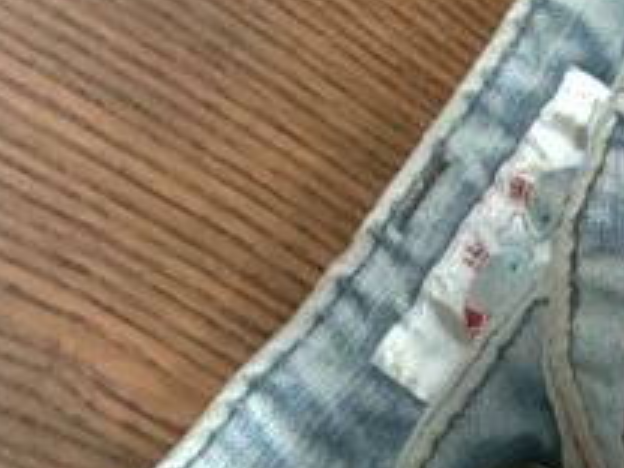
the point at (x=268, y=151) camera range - 5.5 inches.
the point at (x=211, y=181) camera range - 5.4 inches.
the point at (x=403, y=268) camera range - 5.3 inches.
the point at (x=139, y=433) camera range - 5.5 inches.
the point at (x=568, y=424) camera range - 5.3 inches.
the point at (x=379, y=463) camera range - 5.4 inches.
